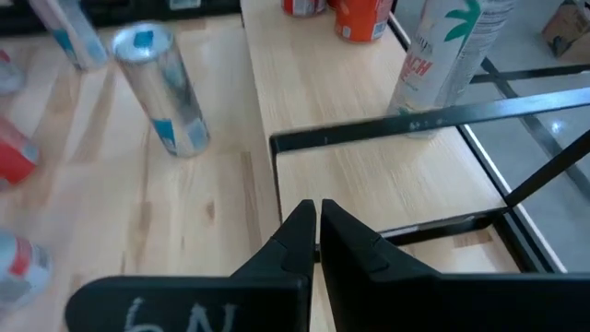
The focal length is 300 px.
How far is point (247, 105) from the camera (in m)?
0.39
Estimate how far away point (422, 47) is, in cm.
22.9
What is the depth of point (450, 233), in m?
0.29
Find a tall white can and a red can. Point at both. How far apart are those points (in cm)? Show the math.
Tall white can: pixel (462, 23), depth ≈ 19.8 cm
Red can: pixel (19, 152), depth ≈ 30.8 cm
Difference in the image plane ≈ 40.5 cm
Depth difference = 30.8 - 19.8 = 11.0 cm
Total distance = sqrt(difference in the image plane^2 + depth difference^2) = sqrt(40.5^2 + 11.0^2) = 42.0 cm
